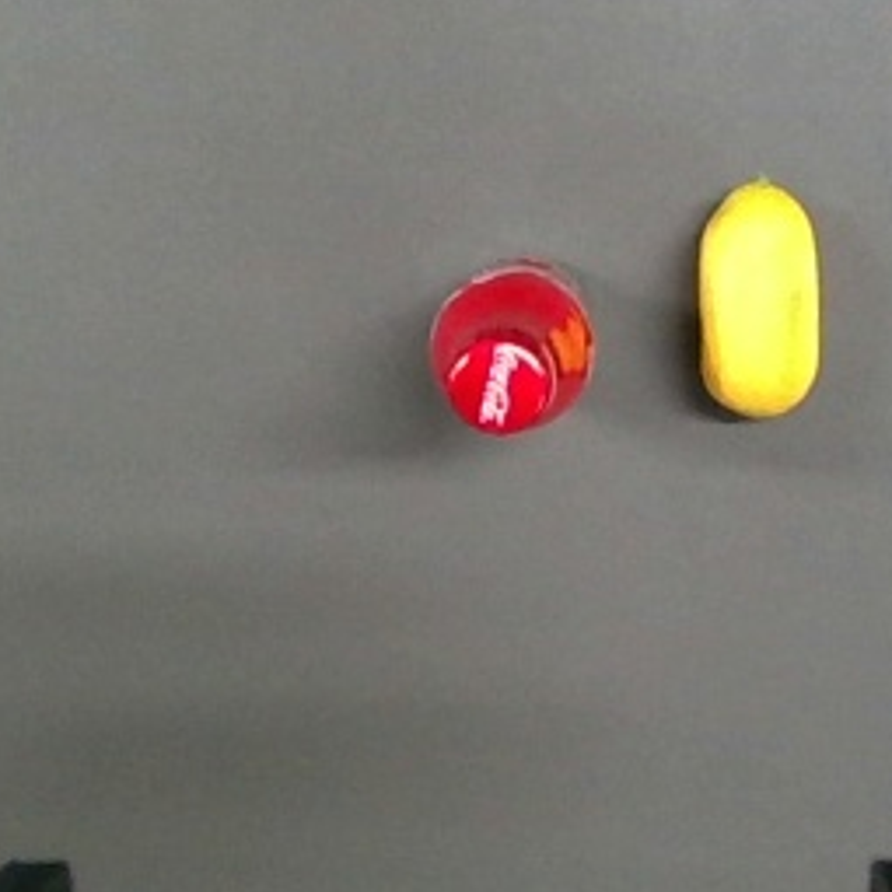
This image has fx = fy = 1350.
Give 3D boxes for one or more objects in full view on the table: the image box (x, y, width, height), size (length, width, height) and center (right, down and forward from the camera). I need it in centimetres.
red bottle: [430, 262, 161, 172]; [4.7, 3.8, 18.6]; [2.4, -4.0, 44.6] cm

